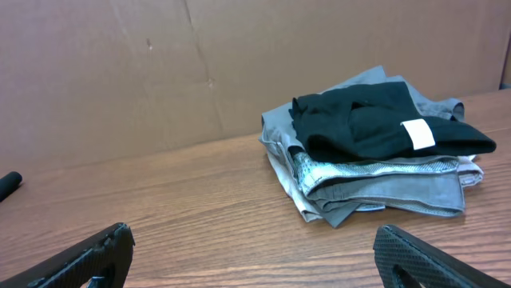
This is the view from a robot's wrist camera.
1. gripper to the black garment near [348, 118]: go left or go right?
right
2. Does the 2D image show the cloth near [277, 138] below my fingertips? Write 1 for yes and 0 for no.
0
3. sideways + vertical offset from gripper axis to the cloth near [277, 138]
right: 3.4 cm, down: 8.1 cm
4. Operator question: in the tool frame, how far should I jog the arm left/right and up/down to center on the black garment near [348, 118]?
right: 12.5 cm, down: 4.2 cm
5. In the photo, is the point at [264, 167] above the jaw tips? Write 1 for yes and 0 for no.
1
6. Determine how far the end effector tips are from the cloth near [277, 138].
~29.0 cm
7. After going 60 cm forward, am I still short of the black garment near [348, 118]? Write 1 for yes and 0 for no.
0
